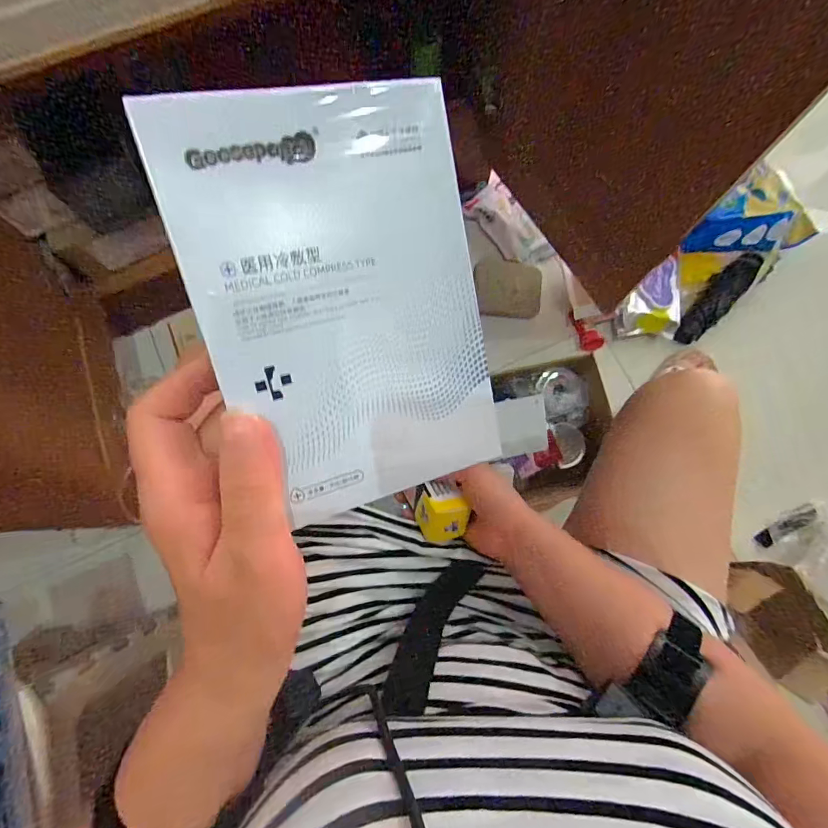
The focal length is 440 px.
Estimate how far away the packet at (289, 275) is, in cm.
18.1
